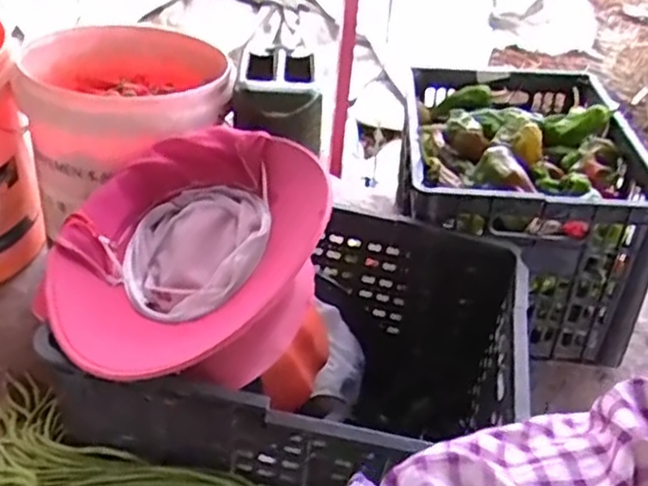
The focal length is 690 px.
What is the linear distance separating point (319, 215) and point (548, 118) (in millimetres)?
783

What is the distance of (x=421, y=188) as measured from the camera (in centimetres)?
93.1

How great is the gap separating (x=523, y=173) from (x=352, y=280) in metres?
0.31

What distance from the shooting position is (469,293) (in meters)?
0.95

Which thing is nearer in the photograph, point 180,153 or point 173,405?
point 173,405

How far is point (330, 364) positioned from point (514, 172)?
1.377 feet

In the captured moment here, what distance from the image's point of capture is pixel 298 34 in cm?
270.1

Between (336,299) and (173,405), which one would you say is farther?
(336,299)

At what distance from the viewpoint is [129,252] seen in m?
0.80

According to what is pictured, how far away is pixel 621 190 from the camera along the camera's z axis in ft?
3.55

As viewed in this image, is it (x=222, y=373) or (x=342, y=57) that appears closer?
(x=222, y=373)

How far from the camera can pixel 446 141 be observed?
3.807ft

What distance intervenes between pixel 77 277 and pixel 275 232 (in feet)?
0.71

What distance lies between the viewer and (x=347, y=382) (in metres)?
0.87

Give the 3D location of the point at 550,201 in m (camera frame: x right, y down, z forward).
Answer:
(0.305, -0.056, 0.920)

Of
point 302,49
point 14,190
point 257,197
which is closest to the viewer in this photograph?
point 257,197

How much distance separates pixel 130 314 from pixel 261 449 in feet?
0.65

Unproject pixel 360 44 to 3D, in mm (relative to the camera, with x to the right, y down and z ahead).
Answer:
(148, -797, 2748)

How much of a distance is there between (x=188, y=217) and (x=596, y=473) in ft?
1.99

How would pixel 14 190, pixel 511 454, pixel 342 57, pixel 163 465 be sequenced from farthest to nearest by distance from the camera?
pixel 342 57 → pixel 14 190 → pixel 163 465 → pixel 511 454

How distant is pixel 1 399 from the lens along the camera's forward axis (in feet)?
3.12

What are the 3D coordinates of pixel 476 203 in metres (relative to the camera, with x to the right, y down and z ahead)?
(0.211, -0.054, 0.944)

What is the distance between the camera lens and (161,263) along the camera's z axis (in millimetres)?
807
